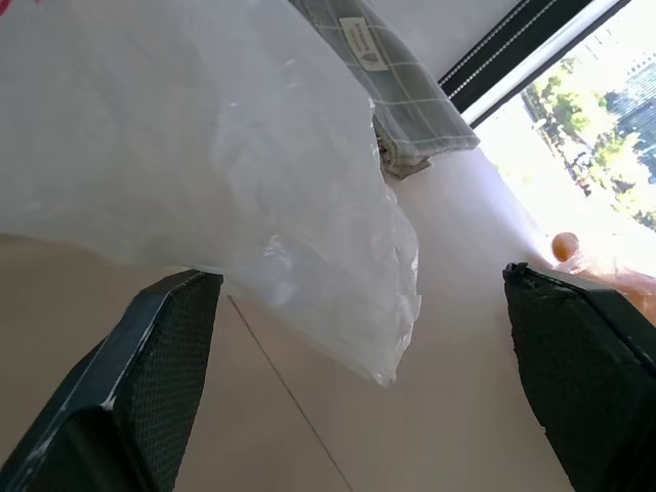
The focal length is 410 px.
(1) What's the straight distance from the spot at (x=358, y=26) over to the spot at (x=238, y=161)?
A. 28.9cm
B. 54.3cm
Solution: A
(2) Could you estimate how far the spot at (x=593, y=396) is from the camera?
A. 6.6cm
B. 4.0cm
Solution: A
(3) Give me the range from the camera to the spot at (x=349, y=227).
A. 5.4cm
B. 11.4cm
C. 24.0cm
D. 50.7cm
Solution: B
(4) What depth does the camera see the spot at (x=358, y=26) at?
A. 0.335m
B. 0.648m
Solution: A
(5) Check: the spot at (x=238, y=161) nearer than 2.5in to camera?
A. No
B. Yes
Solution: A
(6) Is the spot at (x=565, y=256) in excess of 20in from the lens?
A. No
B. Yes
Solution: A
